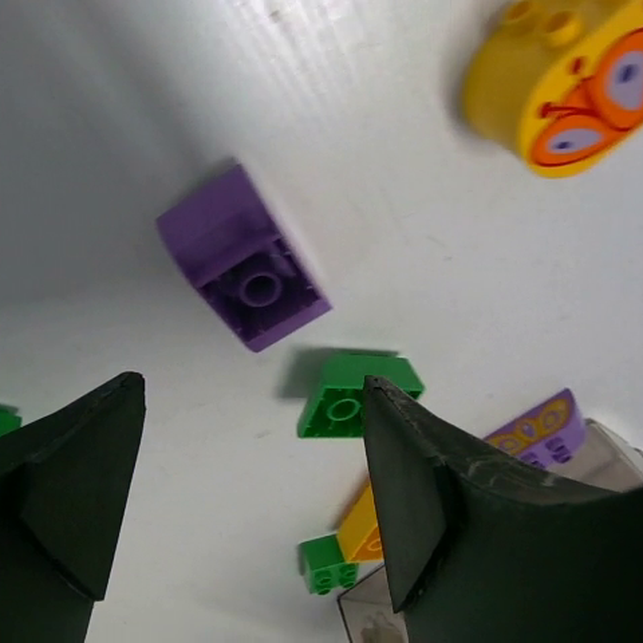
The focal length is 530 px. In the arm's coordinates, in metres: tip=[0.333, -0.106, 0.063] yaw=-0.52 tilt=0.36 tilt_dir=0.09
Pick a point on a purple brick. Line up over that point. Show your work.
Purple brick: at (228, 247)
Going straight down, the gripper lands at: (227, 322)
Offset right in the image: about 0.002 m
Offset up in the image: about 0.027 m
Image right, in the arm's axes = (cos(yaw), sin(yaw)) = (cos(-0.52), sin(-0.52)) = (0.868, -0.497)
Image up, in the arm's axes = (-sin(yaw), cos(yaw)) = (0.497, 0.868)
Move = offset right * image right + offset up * image up = 0.002 * (0.868, -0.497) + 0.027 * (0.497, 0.868) = (0.015, 0.022) m
Target = tip + move = (0.333, -0.106) + (0.015, 0.022) = (0.348, -0.084) m
Distance to move = sqrt(0.015^2 + 0.022^2) = 0.027 m
Lined up before the move (within 0.02 m)? 0.027 >= 0.02, so no
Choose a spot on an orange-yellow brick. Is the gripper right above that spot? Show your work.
Orange-yellow brick: at (358, 535)
Going straight down, the gripper lands at: (227, 322)
Offset right in the image: about 0.068 m
Offset up in the image: about -0.174 m
Image right, in the arm's axes = (cos(yaw), sin(yaw)) = (cos(-0.52), sin(-0.52)) = (0.868, -0.497)
Image up, in the arm's axes = (-sin(yaw), cos(yaw)) = (0.497, 0.868)
Move = offset right * image right + offset up * image up = 0.068 * (0.868, -0.497) + (-0.174) * (0.497, 0.868) = (-0.027, -0.185) m
Target = tip + move = (0.333, -0.106) + (-0.027, -0.185) = (0.306, -0.291) m
Distance to move = sqrt((-0.027)^2 + (-0.185)^2) = 0.187 m
Lined up (within 0.02 m)? 0.187 >= 0.02, so no
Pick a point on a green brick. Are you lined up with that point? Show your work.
Green brick: at (331, 414)
Going straight down, the gripper lands at: (227, 322)
Offset right in the image: about 0.040 m
Offset up in the image: about -0.059 m
Image right, in the arm's axes = (cos(yaw), sin(yaw)) = (cos(-0.52), sin(-0.52)) = (0.868, -0.497)
Image up, in the arm's axes = (-sin(yaw), cos(yaw)) = (0.497, 0.868)
Move = offset right * image right + offset up * image up = 0.040 * (0.868, -0.497) + (-0.059) * (0.497, 0.868) = (0.005, -0.071) m
Target = tip + move = (0.333, -0.106) + (0.005, -0.071) = (0.338, -0.177) m
Distance to move = sqrt(0.005^2 + (-0.071)^2) = 0.071 m
Lined up (within 0.02 m)? 0.071 >= 0.02, so no
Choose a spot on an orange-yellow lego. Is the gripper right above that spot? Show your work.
Orange-yellow lego: at (569, 74)
Going straight down, the gripper lands at: (227, 322)
Offset right in the image: about 0.091 m
Offset up in the image: about 0.073 m
Image right, in the arm's axes = (cos(yaw), sin(yaw)) = (cos(-0.52), sin(-0.52)) = (0.868, -0.497)
Image up, in the arm's axes = (-sin(yaw), cos(yaw)) = (0.497, 0.868)
Move = offset right * image right + offset up * image up = 0.091 * (0.868, -0.497) + 0.073 * (0.497, 0.868) = (0.115, 0.018) m
Target = tip + move = (0.333, -0.106) + (0.115, 0.018) = (0.448, -0.088) m
Distance to move = sqrt(0.115^2 + 0.018^2) = 0.116 m
Lined up (within 0.02 m)? 0.116 >= 0.02, so no
